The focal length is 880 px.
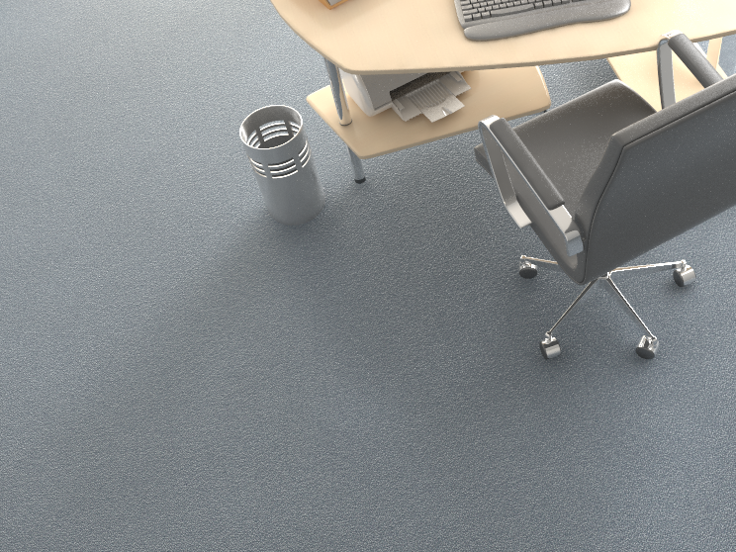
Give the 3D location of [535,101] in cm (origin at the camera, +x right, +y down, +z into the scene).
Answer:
(55, -57, 289)

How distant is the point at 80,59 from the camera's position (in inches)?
154

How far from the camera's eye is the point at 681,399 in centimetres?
245

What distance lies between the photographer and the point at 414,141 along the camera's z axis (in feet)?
9.40

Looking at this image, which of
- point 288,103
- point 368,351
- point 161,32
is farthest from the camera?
point 161,32

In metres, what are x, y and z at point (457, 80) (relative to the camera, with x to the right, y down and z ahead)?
(0.30, -0.66, 2.97)

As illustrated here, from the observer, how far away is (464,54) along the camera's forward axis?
7.83 feet

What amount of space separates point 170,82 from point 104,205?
2.24ft

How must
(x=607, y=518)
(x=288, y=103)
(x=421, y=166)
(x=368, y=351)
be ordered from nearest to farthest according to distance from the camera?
1. (x=607, y=518)
2. (x=368, y=351)
3. (x=421, y=166)
4. (x=288, y=103)

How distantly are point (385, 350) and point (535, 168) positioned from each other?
889mm

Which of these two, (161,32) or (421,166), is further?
(161,32)

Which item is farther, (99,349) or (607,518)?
(99,349)

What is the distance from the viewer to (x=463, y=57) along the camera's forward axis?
2380 mm

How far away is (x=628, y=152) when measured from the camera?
1.68 meters

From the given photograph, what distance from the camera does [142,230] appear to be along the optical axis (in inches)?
127

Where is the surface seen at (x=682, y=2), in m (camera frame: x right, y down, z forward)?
(0.85, -0.74, 2.37)

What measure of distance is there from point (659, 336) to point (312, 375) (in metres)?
1.06

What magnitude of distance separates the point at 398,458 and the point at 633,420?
677 mm

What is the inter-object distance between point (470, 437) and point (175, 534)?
0.87 m

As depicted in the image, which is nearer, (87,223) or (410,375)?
(410,375)

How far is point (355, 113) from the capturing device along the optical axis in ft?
9.83

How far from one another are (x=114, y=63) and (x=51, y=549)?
2167 mm

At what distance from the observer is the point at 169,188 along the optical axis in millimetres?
3330
